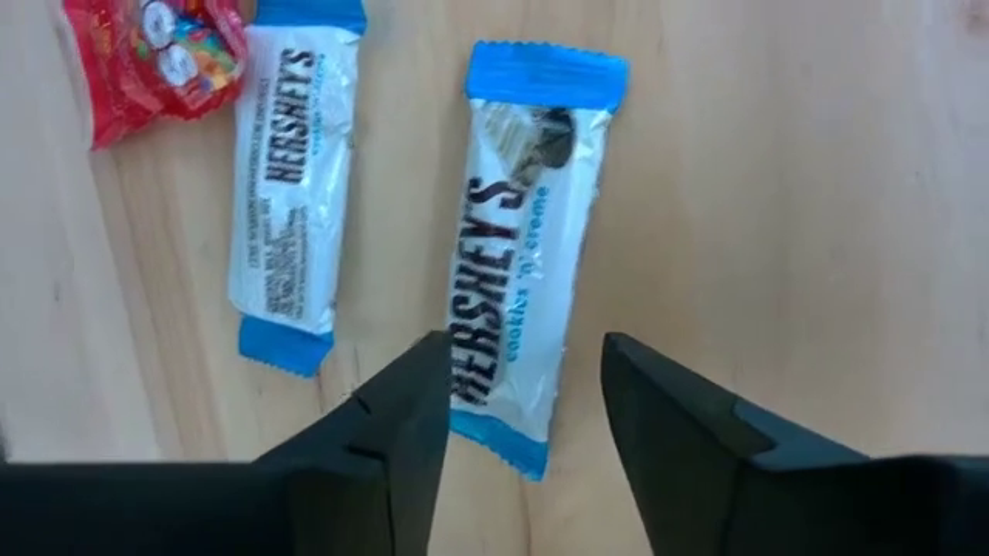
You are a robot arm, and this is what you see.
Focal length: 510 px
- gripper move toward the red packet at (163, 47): left: 3 in, up: 3 in, forward: 1 in
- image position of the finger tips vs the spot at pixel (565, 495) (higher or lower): higher
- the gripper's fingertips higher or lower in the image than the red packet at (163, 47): lower
